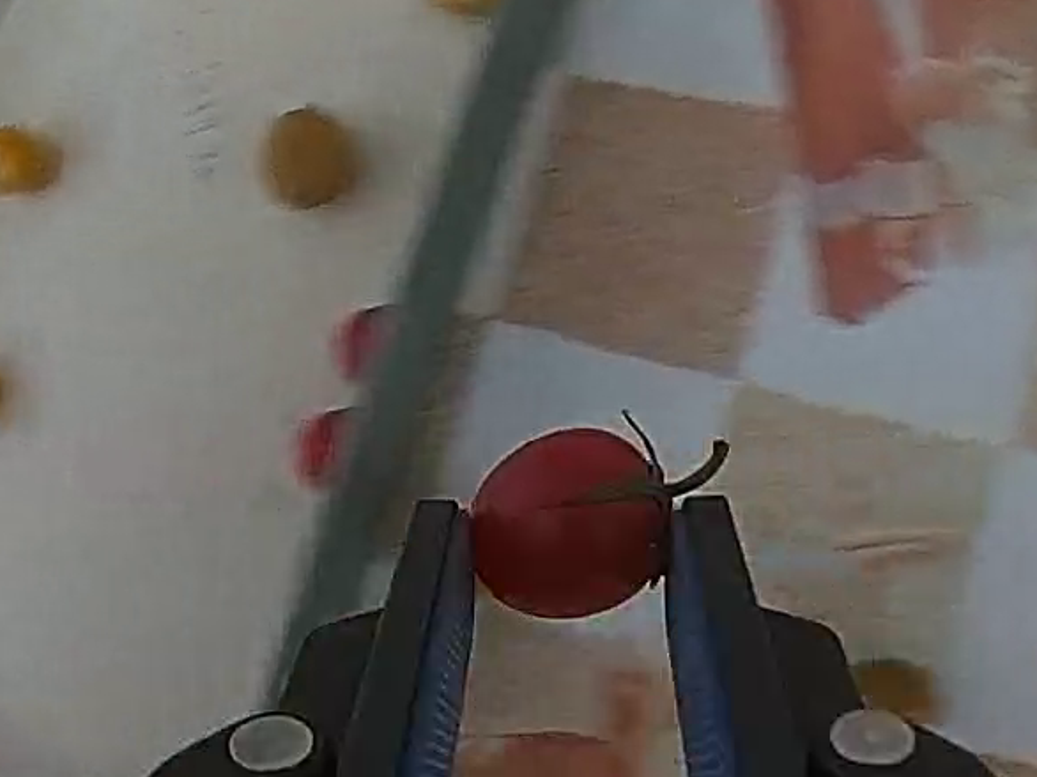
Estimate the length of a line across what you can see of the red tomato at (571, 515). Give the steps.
Real size ≈ 2.2 cm
Opposite edges: (571, 429), (571, 620)
Size in the image = 620 − 429 = 191 px
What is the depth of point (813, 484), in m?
0.236
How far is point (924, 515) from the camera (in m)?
0.226
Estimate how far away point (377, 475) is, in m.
0.251
